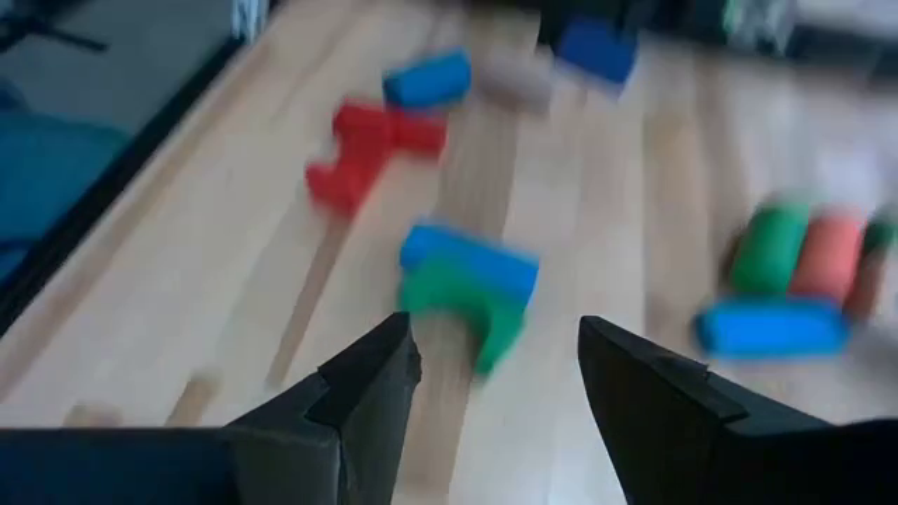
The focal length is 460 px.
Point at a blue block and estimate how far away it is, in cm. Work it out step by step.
Location: (507, 268)
Opposite edges: (404, 242), (535, 280)
Size in pixels = √((535 − 404)² + (280 − 242)²) = 136 px
Actual size ≈ 7.5 cm
Distance = focal length × actual size / size in pixels = 460 × 7.5 / 136 = 25.4 cm
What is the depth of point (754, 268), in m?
0.26
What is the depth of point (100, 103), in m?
1.46
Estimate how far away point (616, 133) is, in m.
0.34
